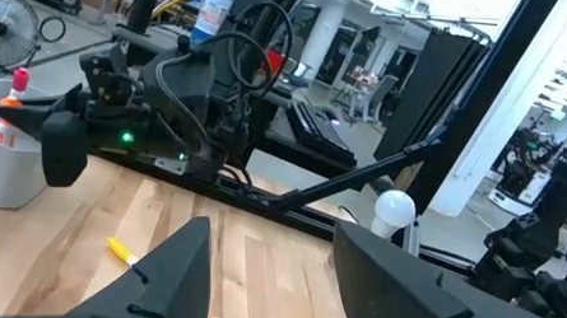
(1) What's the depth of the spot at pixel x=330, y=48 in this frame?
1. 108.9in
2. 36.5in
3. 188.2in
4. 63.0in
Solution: 3
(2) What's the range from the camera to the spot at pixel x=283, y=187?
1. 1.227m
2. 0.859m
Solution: 2
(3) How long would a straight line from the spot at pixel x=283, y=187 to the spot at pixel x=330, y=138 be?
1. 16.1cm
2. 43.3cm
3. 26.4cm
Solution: 3
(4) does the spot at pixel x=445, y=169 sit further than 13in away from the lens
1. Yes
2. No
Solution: 1
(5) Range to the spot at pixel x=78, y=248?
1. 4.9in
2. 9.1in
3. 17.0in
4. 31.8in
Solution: 3
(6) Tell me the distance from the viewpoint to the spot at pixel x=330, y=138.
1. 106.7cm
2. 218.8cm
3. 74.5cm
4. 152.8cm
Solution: 1
